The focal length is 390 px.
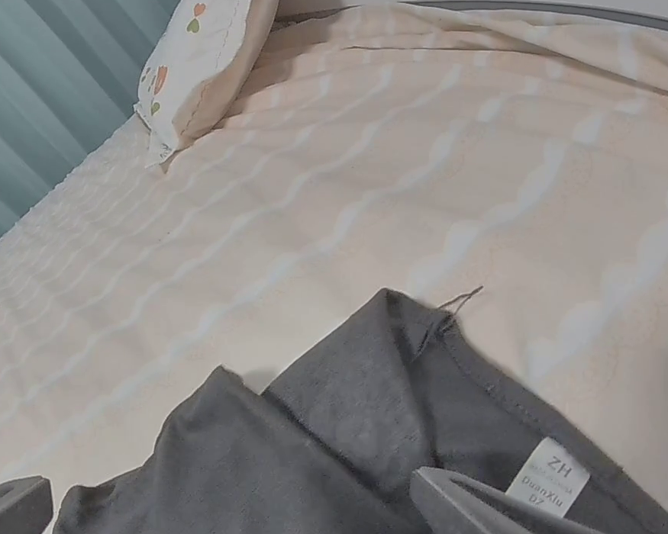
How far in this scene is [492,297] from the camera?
0.188 m

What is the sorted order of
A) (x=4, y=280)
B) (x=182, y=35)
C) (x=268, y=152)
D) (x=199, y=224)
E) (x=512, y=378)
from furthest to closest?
(x=4, y=280) > (x=182, y=35) > (x=268, y=152) > (x=199, y=224) > (x=512, y=378)

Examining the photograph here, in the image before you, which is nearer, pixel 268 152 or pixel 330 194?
pixel 330 194

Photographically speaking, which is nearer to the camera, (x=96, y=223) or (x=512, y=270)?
(x=512, y=270)

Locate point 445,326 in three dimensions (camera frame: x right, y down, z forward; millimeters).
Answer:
(52, 26, 184)

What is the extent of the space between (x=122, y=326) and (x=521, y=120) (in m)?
0.343

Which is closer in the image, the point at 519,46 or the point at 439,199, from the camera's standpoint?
the point at 439,199

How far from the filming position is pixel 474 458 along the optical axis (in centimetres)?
13.8

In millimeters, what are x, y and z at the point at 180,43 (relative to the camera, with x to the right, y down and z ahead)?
(-204, -329, 500)

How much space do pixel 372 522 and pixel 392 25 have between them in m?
0.506

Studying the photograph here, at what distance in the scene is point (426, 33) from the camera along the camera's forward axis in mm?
412

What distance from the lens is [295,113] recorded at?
0.441 meters

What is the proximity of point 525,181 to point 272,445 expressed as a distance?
0.199 m

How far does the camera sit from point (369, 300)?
8.16 inches

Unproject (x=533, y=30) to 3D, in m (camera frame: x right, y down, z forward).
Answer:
(0.172, -0.188, 0.295)

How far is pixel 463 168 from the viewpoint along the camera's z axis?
10.18 inches

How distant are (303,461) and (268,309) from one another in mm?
105

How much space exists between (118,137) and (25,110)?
2.095ft

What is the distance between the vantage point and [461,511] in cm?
7.6

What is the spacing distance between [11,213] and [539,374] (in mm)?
1736

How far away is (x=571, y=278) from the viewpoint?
0.580ft

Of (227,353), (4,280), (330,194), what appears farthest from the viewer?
(4,280)

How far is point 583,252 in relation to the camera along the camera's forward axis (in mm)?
182
